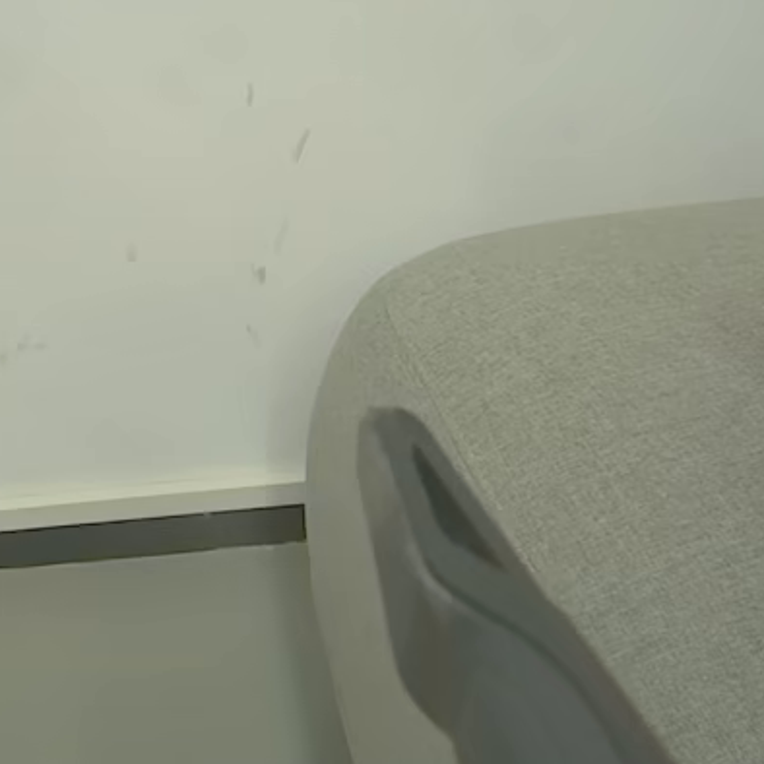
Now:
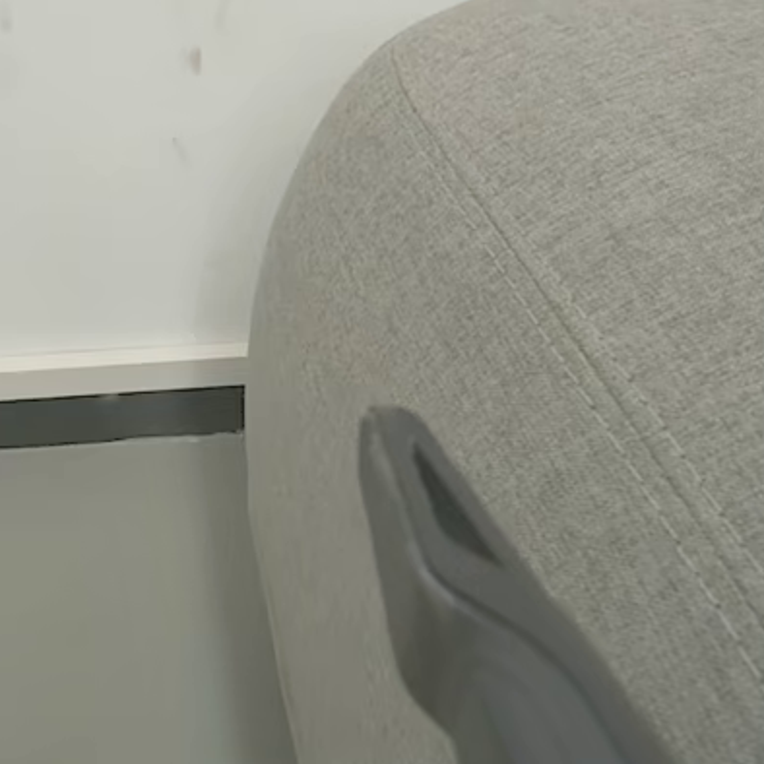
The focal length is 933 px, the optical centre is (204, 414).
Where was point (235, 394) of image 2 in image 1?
[298, 511]
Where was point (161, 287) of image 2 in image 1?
[241, 431]
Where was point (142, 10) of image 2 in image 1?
[224, 248]
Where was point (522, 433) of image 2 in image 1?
hidden
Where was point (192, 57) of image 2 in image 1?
[259, 275]
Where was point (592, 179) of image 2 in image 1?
[477, 374]
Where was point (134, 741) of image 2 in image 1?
out of view
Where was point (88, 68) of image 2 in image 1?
[187, 286]
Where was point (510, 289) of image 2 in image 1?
[435, 434]
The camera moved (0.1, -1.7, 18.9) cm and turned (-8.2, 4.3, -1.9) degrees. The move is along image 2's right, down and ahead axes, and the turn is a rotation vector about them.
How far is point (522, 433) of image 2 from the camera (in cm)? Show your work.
Same point in image 1: hidden, so can't triangulate
Estimated depth ~ 18.8 cm
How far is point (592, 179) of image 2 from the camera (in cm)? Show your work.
Same point in image 1: (477, 374)
Lens distortion: small
Corrected for the turn = (477, 374) rotated by (8.2, -4.3, 1.9) degrees = (409, 248)
Shift in x = 409 - 592 = -183 px
Pixels from centre = 409 - 204 = 205 px
Depth = (focal length * move right - pixels from centre * move ahead) / shift = (933 * 0.1 - 205 * 18.9) / (-183) = (93.3 - 3874.5) / (-183) = -3781.2 / (-183) = 20.7 cm
